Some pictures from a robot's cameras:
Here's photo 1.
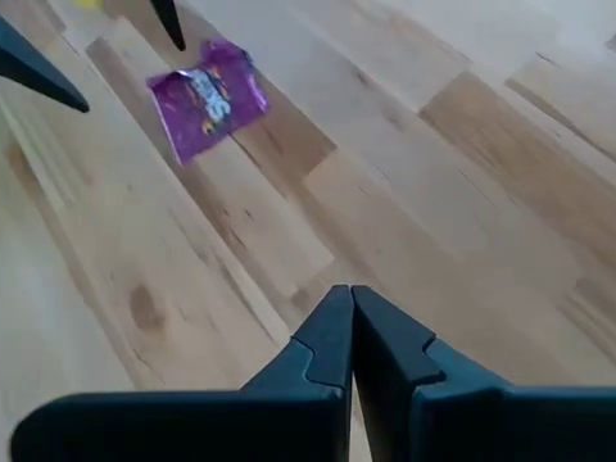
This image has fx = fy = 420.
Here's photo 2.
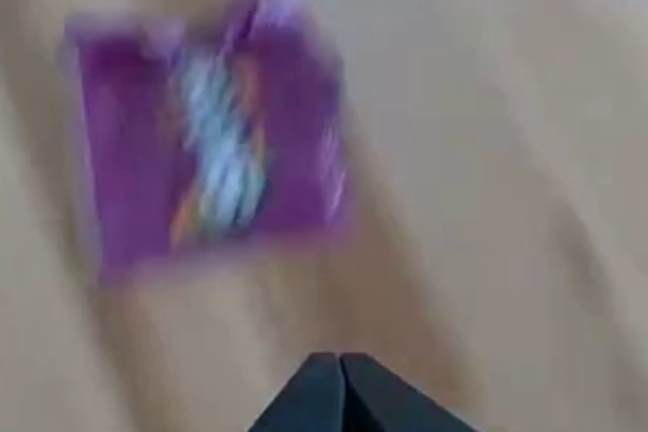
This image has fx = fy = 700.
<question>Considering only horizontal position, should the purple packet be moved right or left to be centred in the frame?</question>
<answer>Right</answer>
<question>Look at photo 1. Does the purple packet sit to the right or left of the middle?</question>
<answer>Left</answer>
